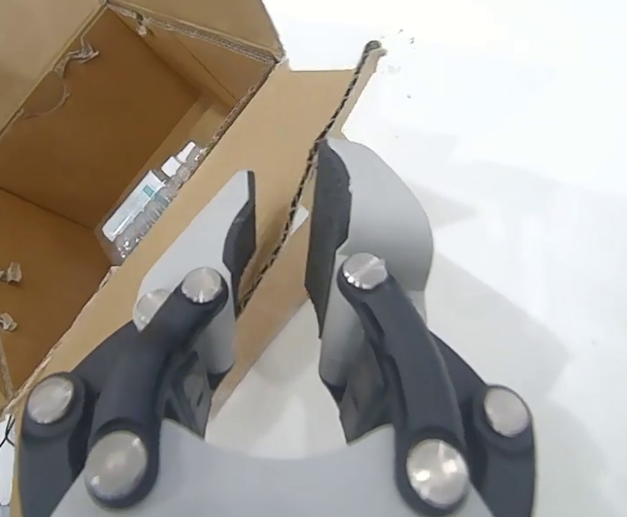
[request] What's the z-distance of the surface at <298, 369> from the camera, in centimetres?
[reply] 32.7 centimetres
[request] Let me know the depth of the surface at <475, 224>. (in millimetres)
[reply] 298 millimetres
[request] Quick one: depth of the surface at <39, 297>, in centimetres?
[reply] 31.4 centimetres
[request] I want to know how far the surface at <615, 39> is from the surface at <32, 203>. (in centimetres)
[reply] 55.6 centimetres
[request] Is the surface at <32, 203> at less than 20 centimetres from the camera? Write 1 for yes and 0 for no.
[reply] 0
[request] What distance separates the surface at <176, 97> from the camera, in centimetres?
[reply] 46.8 centimetres
